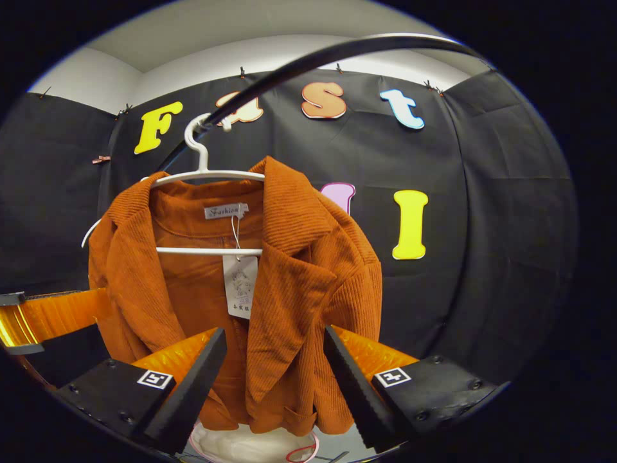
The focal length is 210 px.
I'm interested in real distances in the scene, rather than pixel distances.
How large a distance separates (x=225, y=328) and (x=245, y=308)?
0.05m

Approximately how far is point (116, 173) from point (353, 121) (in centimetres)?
118.0

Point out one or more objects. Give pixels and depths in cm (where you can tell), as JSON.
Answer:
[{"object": "rust jacket", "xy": [246, 289], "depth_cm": 21.6}, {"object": "pink hamper", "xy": [253, 444]}]

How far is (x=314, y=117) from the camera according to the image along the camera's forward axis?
743 millimetres

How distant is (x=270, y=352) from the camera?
0.574 ft

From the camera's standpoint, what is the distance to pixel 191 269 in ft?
0.73

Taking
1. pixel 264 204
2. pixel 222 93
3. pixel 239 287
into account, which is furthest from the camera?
pixel 222 93

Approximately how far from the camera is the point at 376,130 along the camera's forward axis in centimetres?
74.3

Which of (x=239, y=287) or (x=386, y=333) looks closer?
(x=239, y=287)

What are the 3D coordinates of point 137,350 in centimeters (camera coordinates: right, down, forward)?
(-20.4, 17.2, 14.3)

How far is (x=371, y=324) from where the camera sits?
0.21 meters

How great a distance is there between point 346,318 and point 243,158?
752 millimetres

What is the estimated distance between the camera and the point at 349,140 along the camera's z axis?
0.74 metres

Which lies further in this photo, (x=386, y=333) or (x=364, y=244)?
(x=386, y=333)

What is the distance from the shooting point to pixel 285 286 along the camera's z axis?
18.2 centimetres

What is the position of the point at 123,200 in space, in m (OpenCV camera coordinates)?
(-0.213, -0.044, 0.165)

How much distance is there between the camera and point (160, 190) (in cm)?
19.8

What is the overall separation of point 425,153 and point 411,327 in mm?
882
